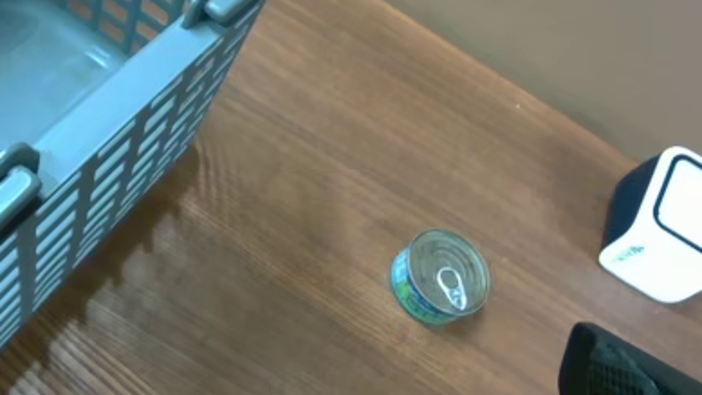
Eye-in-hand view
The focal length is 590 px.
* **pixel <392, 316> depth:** 502 millimeters
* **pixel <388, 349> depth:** 488 millimeters
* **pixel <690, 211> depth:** 596 millimeters
